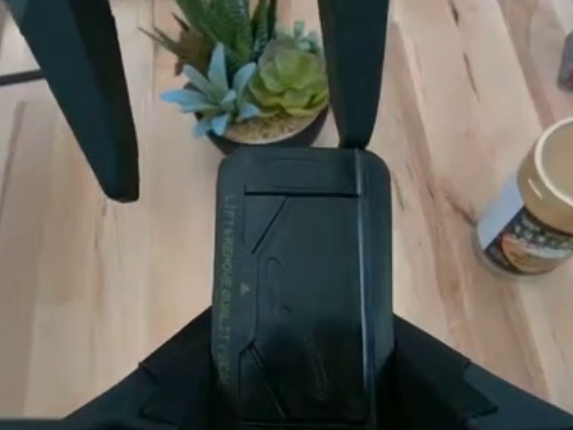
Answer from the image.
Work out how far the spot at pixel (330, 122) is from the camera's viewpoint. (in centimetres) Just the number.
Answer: 41.6
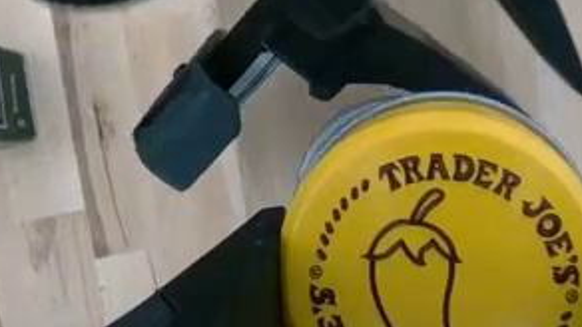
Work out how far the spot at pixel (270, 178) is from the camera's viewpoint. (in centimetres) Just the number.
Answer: 26.0
